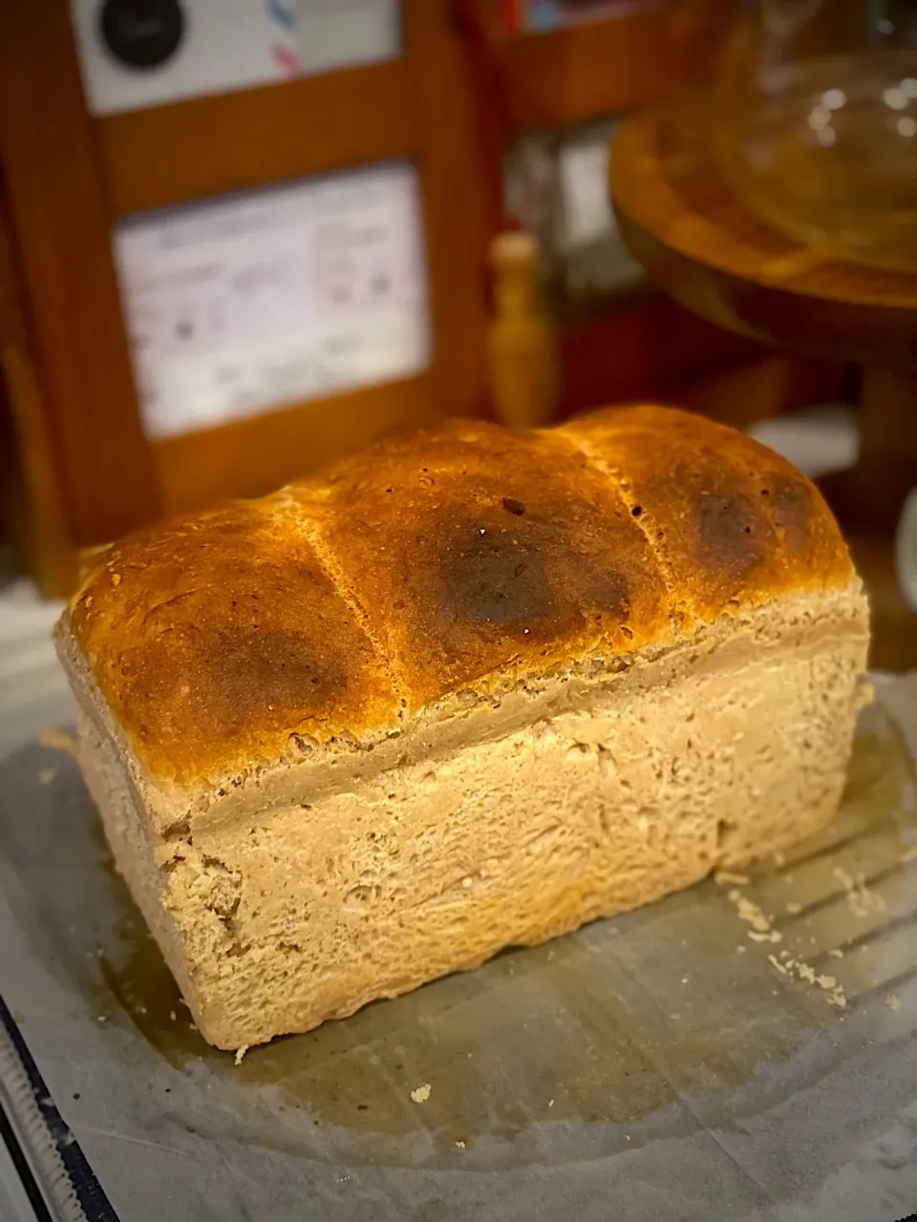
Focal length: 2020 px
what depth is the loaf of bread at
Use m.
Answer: 0.48
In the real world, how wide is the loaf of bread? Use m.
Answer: 0.13
